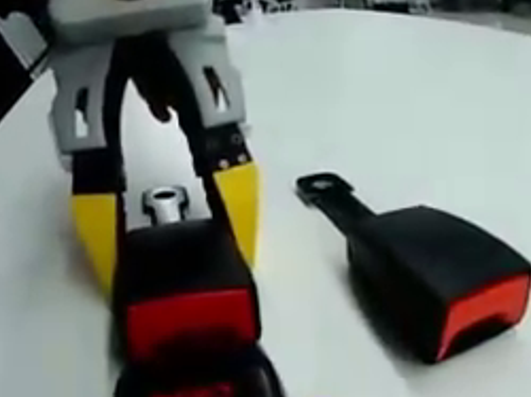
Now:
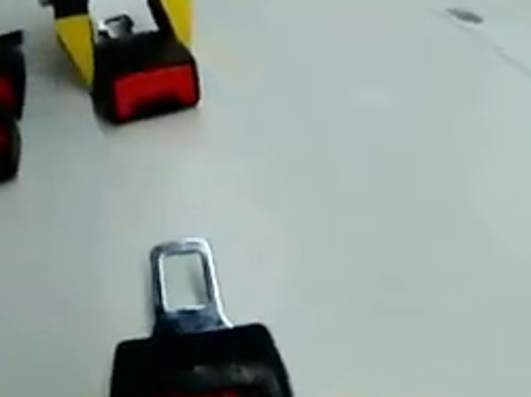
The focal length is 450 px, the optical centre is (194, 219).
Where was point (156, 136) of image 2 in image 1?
[479, 371]
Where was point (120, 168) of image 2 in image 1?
out of view
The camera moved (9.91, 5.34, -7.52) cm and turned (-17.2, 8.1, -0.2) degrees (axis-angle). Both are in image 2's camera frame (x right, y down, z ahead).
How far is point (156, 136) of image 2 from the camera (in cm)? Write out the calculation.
In image 1: (479, 371)
Lens distortion: too large to triangulate
Depth by eye ≈ 22.5 cm
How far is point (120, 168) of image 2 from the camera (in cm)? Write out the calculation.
In image 1: out of view, so can't triangulate
Depth by eye ≈ 21.0 cm
